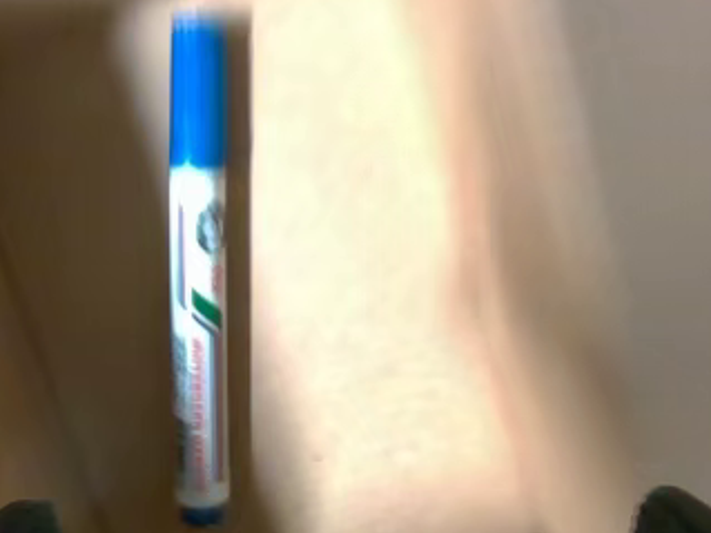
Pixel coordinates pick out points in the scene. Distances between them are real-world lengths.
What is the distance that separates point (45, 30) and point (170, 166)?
49 mm

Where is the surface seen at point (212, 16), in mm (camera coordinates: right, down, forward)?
(-39, -68, 199)

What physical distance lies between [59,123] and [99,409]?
0.085 meters

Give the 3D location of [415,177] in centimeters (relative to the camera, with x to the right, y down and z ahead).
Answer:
(1.7, -2.5, 20.6)

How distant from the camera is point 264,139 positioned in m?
0.205

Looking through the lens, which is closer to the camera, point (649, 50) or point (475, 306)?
point (649, 50)

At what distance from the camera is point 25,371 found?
0.208m

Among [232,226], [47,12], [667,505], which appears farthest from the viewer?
[232,226]

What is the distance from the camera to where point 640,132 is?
0.186 metres

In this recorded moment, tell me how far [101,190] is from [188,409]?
0.068 meters

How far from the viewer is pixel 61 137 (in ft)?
0.671

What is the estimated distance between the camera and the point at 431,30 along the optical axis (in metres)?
0.197

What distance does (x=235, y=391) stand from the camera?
216 millimetres

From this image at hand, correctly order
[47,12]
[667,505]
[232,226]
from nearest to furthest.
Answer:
1. [667,505]
2. [47,12]
3. [232,226]

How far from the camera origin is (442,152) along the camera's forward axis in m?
0.205

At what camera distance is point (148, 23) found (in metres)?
0.200

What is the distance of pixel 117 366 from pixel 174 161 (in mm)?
65

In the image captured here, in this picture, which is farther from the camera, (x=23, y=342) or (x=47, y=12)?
(x=23, y=342)

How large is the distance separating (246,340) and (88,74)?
0.087m

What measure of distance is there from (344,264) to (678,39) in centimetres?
10.5

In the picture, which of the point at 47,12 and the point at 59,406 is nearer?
the point at 47,12

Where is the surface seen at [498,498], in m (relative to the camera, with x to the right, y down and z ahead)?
(0.044, 0.072, 0.222)

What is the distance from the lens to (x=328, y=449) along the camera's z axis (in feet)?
0.718
